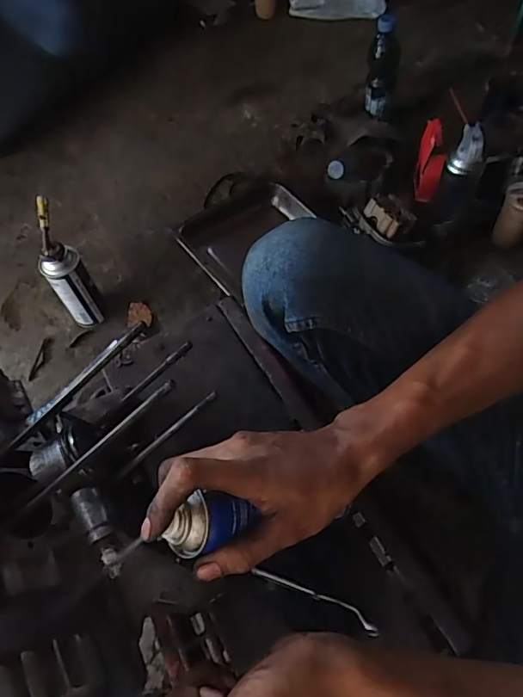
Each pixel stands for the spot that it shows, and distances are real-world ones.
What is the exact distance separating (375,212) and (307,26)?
812 mm

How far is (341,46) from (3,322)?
45.04 inches

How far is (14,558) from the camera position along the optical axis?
34.9 centimetres

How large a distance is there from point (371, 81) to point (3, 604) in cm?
107.3

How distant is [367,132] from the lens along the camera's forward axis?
1.013 meters

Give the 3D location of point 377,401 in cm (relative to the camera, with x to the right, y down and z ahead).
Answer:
(9.2, 4.2, 39.3)

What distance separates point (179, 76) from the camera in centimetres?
137.2

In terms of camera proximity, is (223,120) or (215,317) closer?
(215,317)

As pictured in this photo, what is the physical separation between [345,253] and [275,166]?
0.734 metres

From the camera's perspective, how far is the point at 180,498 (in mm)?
297

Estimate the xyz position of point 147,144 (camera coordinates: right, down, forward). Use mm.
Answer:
(-253, -452, 1092)

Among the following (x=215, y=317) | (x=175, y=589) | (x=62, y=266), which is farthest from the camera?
(x=62, y=266)

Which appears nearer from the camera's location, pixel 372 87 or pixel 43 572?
pixel 43 572

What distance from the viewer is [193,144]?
3.654 feet

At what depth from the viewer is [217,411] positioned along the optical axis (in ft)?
1.721

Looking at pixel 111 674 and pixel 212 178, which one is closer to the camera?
pixel 111 674

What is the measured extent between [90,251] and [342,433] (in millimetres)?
836

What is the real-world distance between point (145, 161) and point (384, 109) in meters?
0.526

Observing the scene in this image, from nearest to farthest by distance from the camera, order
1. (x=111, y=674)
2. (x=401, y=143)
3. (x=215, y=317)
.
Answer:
(x=111, y=674) → (x=215, y=317) → (x=401, y=143)

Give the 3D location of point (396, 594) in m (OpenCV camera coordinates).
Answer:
(0.121, 0.219, 0.439)

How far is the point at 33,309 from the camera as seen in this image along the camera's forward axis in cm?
98.8

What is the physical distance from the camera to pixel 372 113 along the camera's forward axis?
1066 millimetres

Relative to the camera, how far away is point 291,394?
0.526m
